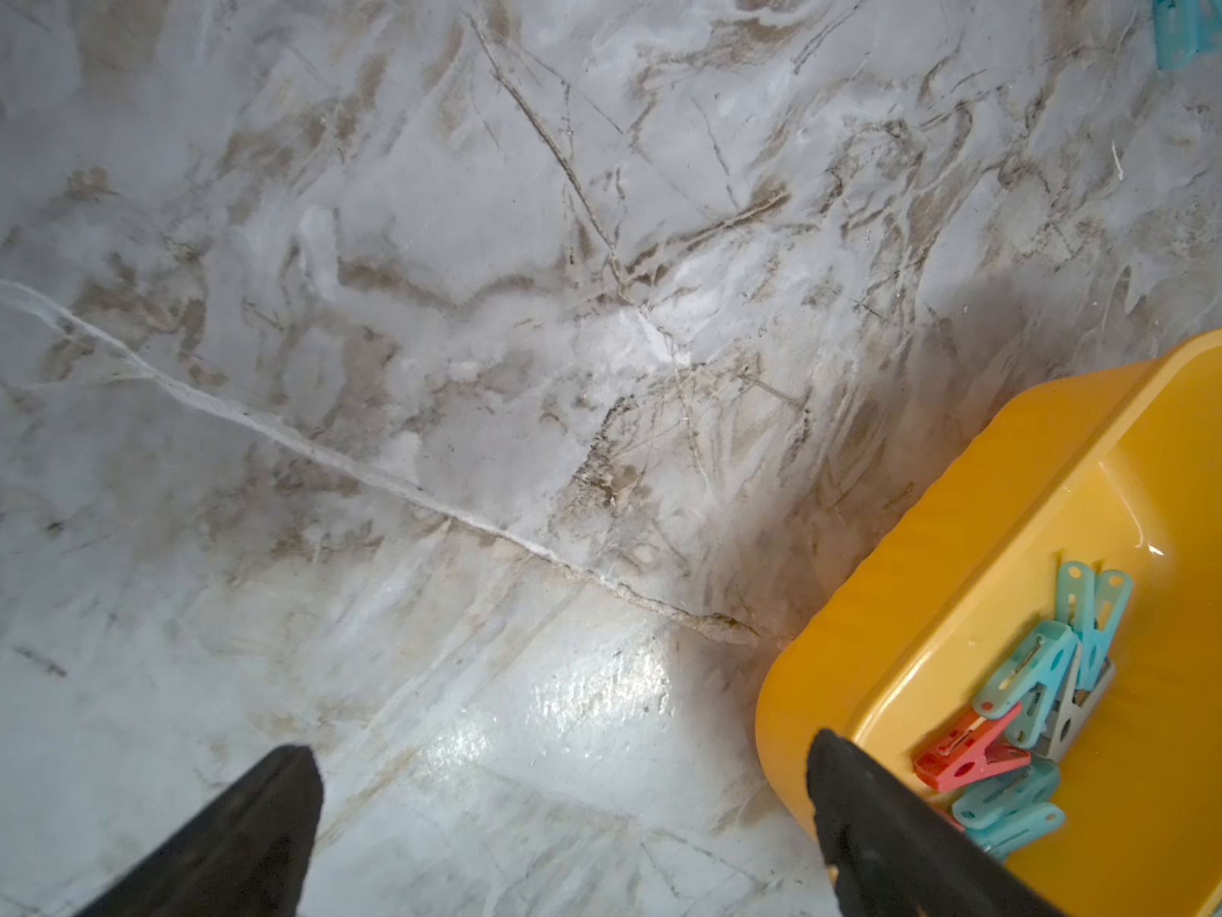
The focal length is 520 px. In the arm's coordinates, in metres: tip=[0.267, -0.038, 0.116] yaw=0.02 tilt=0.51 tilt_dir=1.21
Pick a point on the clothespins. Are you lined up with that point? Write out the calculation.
Clothespins: at (1029, 714)
Spot straight below the gripper: (512, 612)
Error right in the image ~ 0.245 m
Error up in the image ~ -0.059 m
Image right, in the arm's axes = (cos(yaw), sin(yaw)) = (cos(0.02), sin(0.02)) = (1.000, 0.020)
Image up, in the arm's axes = (-sin(yaw), cos(yaw)) = (-0.020, 1.000)
Move = error right * image right + error up * image up = 0.245 * (1.000, 0.020) + (-0.059) * (-0.020, 1.000) = (0.246, -0.054) m
Target = tip + move = (0.267, -0.038) + (0.246, -0.054) = (0.513, -0.092) m
Length of the move = sqrt(0.246**2 + (-0.054)**2) = 0.252 m
Lined up (within 0.02 m)? 0.252 >= 0.02, so no
